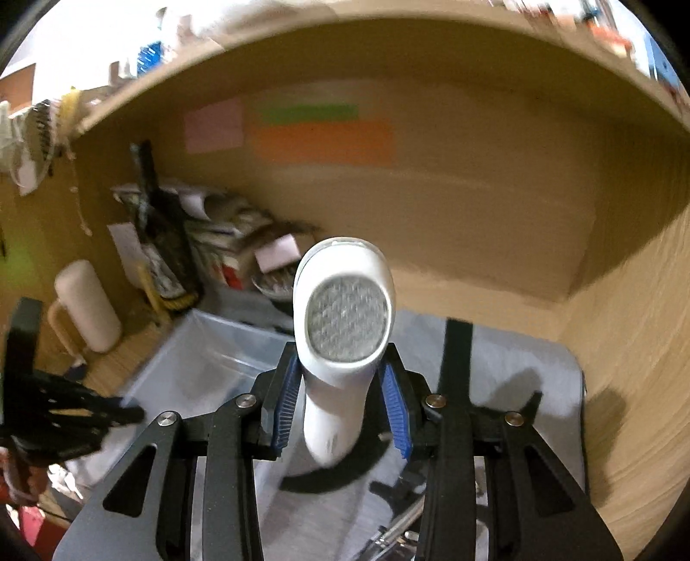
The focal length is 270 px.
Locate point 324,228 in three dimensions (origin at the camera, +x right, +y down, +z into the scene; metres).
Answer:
(-0.021, -0.093, 0.417)

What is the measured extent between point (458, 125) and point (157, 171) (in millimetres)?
590

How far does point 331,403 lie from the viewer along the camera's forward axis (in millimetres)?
109

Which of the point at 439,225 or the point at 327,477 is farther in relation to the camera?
the point at 439,225

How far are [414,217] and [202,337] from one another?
32.5 cm

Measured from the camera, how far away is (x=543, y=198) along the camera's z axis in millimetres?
268

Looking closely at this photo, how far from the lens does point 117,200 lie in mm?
338

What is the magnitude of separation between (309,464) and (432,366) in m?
0.19

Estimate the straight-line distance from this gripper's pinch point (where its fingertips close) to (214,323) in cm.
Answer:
20.5

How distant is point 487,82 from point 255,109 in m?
0.33

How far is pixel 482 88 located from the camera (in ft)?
0.73

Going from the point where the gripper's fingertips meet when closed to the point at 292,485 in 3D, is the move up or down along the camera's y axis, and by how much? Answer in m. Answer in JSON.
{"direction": "down", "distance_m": 0.152}

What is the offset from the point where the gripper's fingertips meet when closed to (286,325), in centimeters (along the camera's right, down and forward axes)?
(-7.5, 1.9, 24.9)

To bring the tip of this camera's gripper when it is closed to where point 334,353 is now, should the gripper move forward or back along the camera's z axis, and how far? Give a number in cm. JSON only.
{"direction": "back", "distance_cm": 2.7}

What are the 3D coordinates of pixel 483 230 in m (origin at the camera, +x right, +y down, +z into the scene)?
(0.205, -0.080, 0.331)

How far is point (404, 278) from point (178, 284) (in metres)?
0.34

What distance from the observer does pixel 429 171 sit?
315mm

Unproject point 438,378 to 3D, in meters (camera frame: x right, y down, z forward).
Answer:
(0.122, 0.111, 0.296)

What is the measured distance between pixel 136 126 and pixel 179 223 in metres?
0.31

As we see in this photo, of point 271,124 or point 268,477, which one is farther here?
point 271,124

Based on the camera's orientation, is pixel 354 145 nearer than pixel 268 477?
No

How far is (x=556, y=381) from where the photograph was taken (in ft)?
0.81

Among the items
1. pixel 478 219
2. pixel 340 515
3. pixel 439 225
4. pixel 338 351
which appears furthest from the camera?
pixel 439 225

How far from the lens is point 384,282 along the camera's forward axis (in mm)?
104

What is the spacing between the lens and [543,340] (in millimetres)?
303

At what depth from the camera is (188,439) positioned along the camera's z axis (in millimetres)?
61

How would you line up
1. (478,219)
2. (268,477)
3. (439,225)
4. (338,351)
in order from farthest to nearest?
(439,225) > (478,219) > (268,477) > (338,351)
